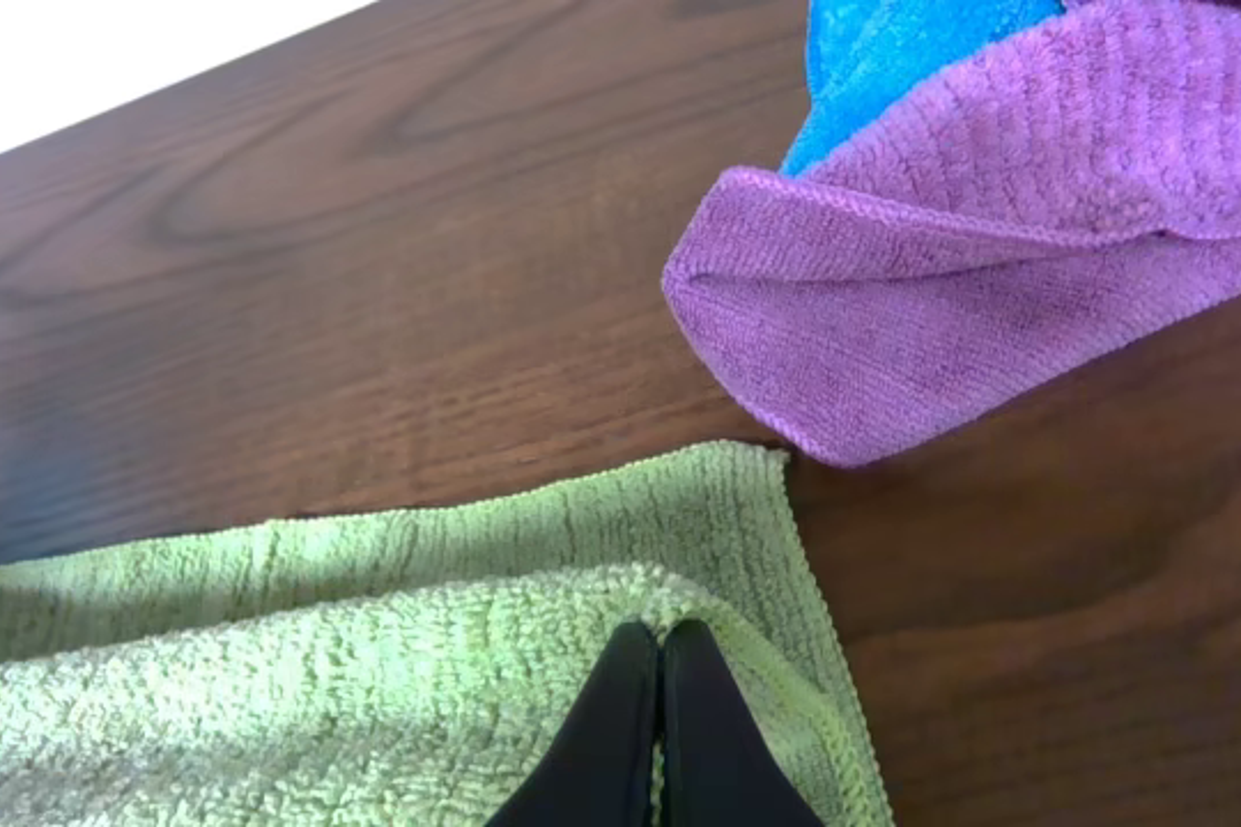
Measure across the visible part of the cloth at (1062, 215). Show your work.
Physical span ≈ 7.0 cm
Endpoints: (986, 51), (1122, 342)
Apparent span = sqrt((1122 - 986)^2 + (342 - 51)^2) = 321 px
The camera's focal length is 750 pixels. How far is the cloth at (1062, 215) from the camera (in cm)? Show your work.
Distance from the camera = focal length * physical span / apparent span = 750 * 7.0 / 321 = 16.4 cm
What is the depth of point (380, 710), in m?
0.170
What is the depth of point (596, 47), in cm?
28.2
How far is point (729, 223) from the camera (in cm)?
16.1
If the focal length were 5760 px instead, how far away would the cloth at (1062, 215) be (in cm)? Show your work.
Distance from the camera = focal length * physical span / apparent span = 5760 * 7.0 / 321 = 125.6 cm
